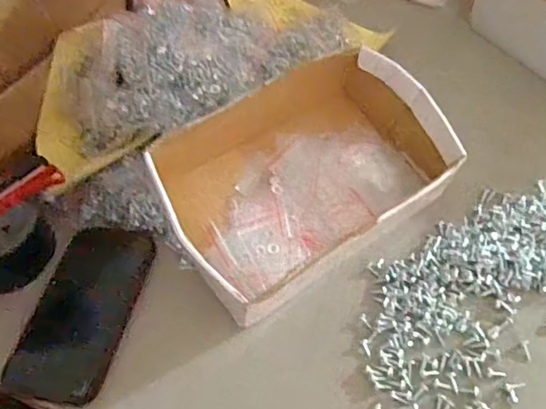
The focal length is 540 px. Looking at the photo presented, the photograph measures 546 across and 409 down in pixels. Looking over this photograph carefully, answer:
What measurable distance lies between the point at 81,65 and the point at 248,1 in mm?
274

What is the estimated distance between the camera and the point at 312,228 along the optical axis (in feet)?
1.598

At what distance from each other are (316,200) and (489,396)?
0.215 meters

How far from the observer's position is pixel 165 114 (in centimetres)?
53.3

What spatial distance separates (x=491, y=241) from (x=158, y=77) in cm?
35.3

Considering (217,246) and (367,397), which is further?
(217,246)

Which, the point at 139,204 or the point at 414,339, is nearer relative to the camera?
the point at 414,339

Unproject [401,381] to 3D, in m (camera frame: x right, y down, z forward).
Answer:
(0.096, 0.132, 0.403)

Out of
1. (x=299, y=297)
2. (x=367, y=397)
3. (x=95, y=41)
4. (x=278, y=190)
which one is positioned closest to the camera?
(x=367, y=397)

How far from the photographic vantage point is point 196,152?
48.7 centimetres

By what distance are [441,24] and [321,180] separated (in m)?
0.504

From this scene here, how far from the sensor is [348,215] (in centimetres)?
49.0

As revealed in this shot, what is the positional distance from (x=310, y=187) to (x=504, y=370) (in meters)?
0.223

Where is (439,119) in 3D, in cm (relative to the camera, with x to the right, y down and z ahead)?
(14.9, -7.6, 48.5)

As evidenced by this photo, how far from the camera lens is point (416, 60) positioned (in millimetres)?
919

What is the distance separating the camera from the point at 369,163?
1.709 feet

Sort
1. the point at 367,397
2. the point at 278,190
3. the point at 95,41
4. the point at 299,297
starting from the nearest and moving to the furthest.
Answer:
1. the point at 367,397
2. the point at 299,297
3. the point at 278,190
4. the point at 95,41

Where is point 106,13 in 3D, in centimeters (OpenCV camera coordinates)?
(-17.7, -20.3, 57.4)

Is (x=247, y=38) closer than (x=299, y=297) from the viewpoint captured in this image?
No

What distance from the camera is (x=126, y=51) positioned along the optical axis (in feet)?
1.838

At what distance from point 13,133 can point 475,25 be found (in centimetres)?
55.6

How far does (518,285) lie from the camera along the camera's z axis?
444 millimetres

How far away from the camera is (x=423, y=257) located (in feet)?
1.543
